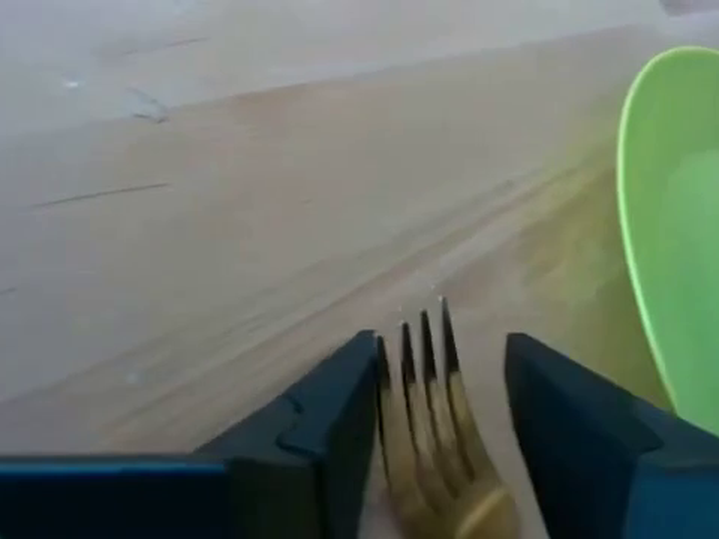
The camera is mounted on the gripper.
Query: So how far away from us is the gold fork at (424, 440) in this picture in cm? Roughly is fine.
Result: 10
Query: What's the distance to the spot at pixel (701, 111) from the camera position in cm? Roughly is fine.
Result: 17
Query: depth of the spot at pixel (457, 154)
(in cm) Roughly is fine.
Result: 13
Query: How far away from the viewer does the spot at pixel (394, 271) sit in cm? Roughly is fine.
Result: 11
